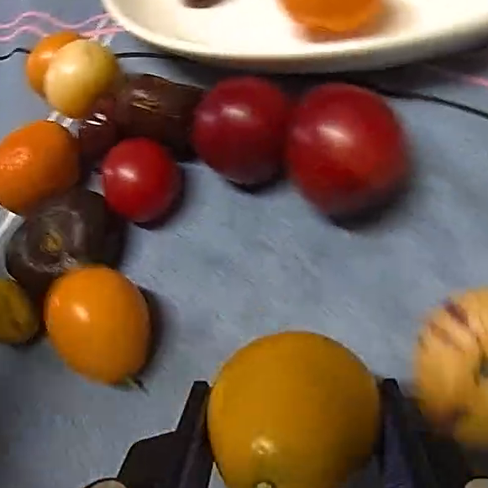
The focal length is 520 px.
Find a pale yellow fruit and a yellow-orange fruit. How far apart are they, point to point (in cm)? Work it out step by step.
Pale yellow fruit: at (486, 379), depth ≈ 11.6 cm
Yellow-orange fruit: at (293, 422), depth ≈ 9.2 cm
Difference in the image plane ≈ 4.6 cm
Depth difference = 11.6 - 9.2 = 2.4 cm
Distance = √(difference in the image plane² + depth difference²) = √(4.6² + 2.4²) = 5.2 cm
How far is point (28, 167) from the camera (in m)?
0.19
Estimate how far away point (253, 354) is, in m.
0.11
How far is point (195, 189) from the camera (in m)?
0.20
